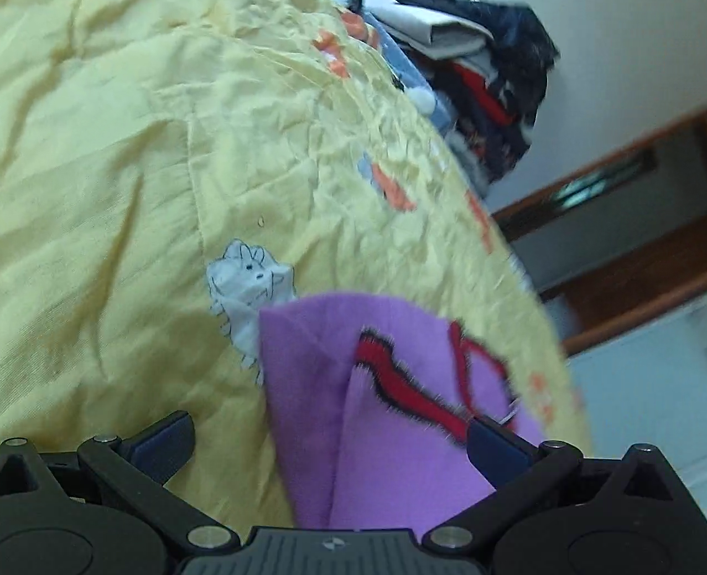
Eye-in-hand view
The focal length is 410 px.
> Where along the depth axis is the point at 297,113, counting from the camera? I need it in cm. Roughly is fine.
29 centimeters.
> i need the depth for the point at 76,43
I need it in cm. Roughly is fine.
15 centimeters.
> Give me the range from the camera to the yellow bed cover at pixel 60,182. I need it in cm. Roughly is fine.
12 centimeters.
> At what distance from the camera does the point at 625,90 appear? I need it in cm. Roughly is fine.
186 centimeters.
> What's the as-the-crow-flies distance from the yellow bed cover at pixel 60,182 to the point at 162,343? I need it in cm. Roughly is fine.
7 centimeters.
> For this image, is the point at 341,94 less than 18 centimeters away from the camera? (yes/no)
No.
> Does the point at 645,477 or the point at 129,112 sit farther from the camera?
The point at 129,112.
